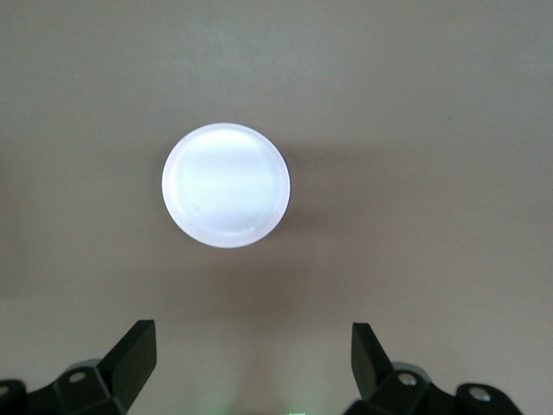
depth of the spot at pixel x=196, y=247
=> ~529mm
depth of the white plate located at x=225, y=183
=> ~501mm
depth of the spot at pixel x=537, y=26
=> ~462mm
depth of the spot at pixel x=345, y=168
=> ~505mm
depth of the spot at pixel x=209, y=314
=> ~565mm
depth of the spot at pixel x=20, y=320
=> ~547mm
